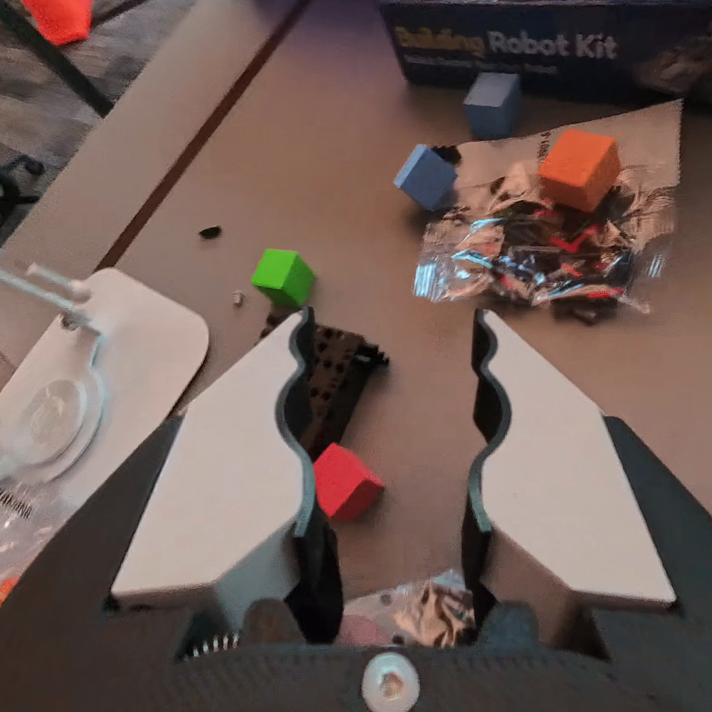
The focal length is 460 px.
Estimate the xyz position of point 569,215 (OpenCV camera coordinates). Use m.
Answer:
(0.113, -0.073, 0.234)

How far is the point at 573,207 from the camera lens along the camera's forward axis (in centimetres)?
23.3

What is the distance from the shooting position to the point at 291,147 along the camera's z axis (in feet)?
1.202

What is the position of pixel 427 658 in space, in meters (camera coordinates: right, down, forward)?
(0.008, 0.034, 0.050)

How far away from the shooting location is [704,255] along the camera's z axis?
0.205 m

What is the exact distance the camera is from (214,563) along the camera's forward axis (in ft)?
0.218

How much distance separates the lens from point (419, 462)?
0.744 ft

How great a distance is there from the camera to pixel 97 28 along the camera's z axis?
2660mm

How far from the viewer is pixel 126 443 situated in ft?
1.021

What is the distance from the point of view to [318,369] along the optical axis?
245 mm

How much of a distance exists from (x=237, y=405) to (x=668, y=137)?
0.255 m

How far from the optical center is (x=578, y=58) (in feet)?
0.806

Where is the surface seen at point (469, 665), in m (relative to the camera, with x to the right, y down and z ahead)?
(0.013, 0.034, 0.049)

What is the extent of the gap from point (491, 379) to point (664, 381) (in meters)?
0.142
